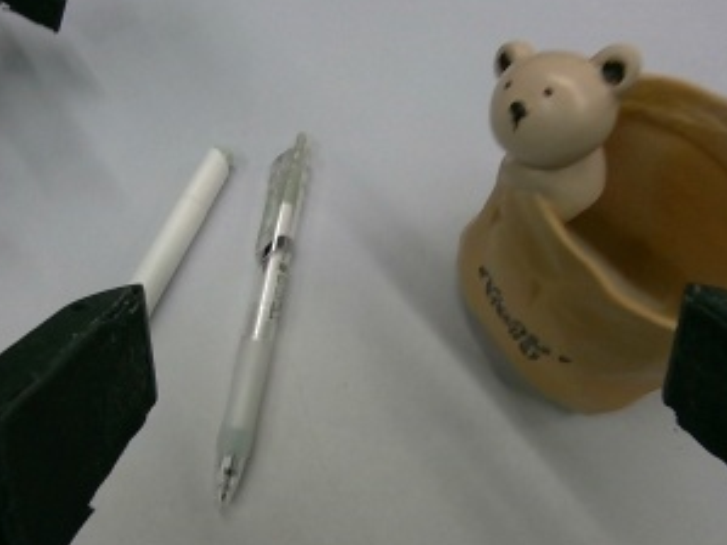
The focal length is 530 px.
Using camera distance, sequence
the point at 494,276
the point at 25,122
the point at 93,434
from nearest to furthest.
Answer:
the point at 93,434 → the point at 494,276 → the point at 25,122

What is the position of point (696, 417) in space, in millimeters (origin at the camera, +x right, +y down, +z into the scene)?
(53, 23, 84)

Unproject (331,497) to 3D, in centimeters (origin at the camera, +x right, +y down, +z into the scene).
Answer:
(-1.0, 7.2, 17.0)

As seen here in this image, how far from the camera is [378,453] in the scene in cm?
17.5

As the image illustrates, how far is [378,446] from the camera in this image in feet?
0.58

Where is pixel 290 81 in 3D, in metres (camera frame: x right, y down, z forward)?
(-0.035, -0.093, 0.255)

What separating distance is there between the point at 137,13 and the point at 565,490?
11.99 inches

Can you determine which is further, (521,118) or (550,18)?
(550,18)

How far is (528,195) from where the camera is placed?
12.7 centimetres

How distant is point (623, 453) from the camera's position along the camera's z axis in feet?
0.57

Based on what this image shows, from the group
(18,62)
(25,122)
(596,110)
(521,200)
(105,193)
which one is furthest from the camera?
(18,62)

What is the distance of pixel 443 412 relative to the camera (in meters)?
0.18

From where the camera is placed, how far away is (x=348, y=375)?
188 millimetres

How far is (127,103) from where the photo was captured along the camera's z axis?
0.25 m

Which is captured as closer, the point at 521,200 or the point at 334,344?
the point at 521,200

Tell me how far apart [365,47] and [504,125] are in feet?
0.55

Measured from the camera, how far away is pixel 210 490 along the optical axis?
172mm

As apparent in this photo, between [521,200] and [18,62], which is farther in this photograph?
[18,62]

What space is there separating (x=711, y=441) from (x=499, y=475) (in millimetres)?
98

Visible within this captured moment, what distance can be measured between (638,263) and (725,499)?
7.8 cm

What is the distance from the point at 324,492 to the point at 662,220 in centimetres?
13.9

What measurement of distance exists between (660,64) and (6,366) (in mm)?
284

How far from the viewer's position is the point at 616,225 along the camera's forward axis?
182 millimetres
